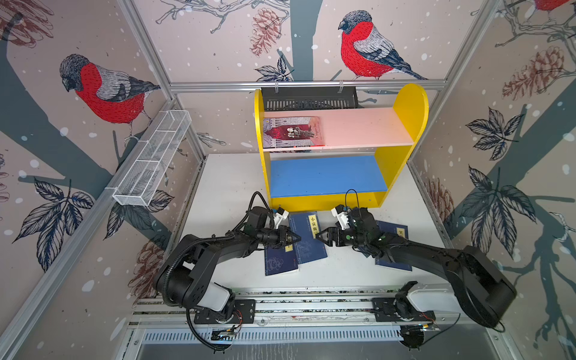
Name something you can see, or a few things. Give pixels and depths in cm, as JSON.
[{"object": "red illustrated book", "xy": [279, 132], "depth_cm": 71.9}, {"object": "white wire mesh basket", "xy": [163, 139], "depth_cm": 85.7}]
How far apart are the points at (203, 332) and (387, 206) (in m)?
0.873
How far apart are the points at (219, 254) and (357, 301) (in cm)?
56.5
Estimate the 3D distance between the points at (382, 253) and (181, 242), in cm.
53.4
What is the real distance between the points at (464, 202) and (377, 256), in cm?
50.0
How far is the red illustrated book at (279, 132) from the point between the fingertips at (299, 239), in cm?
41.2
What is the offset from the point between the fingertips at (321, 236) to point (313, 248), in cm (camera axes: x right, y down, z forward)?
-3.0, 4.5, 0.1
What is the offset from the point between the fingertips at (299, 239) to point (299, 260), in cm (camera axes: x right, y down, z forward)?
-0.3, 6.4, -4.3
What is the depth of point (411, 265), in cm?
56.7
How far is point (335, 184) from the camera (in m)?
0.913
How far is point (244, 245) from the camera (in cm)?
63.9
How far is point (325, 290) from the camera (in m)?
0.808
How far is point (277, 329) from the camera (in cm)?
71.5
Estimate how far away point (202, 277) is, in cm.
44.2
